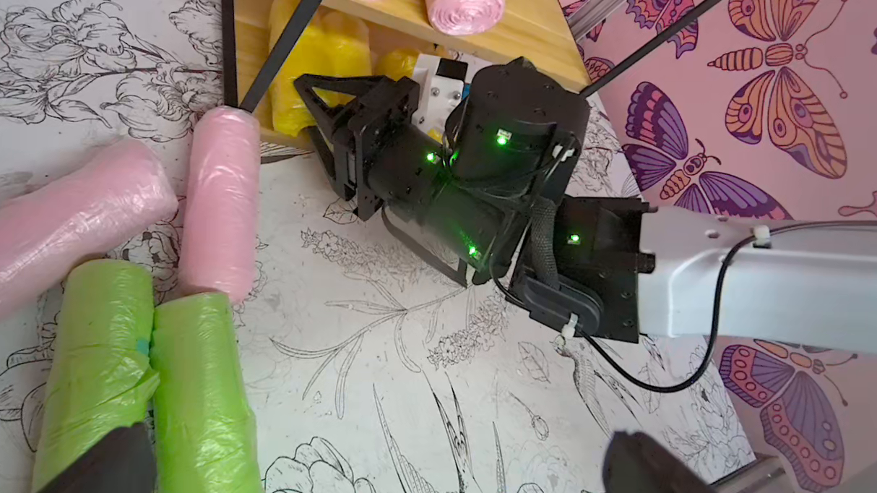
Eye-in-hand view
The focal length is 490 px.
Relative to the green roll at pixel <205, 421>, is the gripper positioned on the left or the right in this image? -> right
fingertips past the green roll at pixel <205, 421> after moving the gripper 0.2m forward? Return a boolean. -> true
